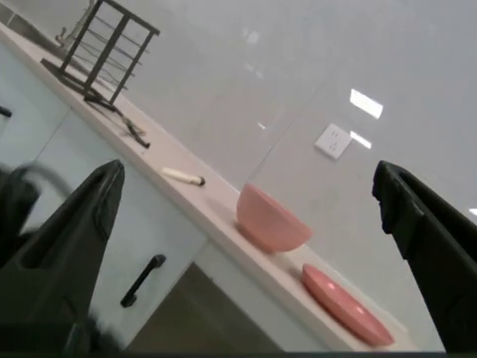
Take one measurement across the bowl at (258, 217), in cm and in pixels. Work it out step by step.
Physical span ≈ 12.8 cm
Opposite edges: (238, 201), (296, 248)
Span in pixels = sqrt((296 - 238)^2 + (248 - 201)^2) = 75 px
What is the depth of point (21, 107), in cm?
71.9
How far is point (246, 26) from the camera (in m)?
1.205
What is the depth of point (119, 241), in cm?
54.4
